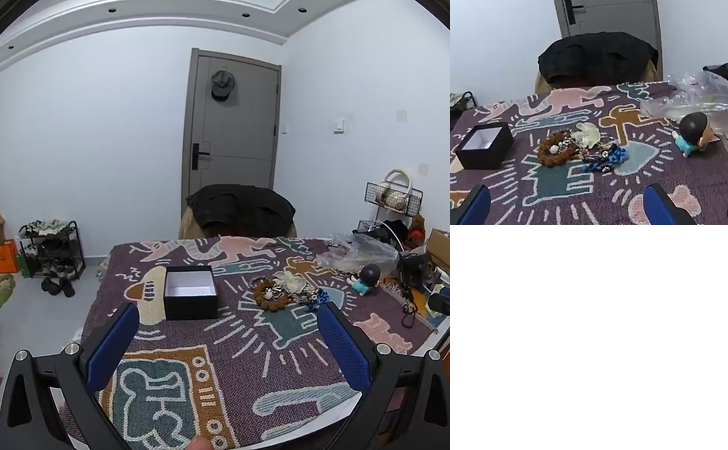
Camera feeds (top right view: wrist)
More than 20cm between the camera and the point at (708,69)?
Yes
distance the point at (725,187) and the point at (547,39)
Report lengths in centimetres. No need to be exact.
180cm
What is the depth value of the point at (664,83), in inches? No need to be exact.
27in
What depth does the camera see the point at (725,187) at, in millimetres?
301mm
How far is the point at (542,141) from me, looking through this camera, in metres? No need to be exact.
0.51m
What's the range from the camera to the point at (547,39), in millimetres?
1807mm
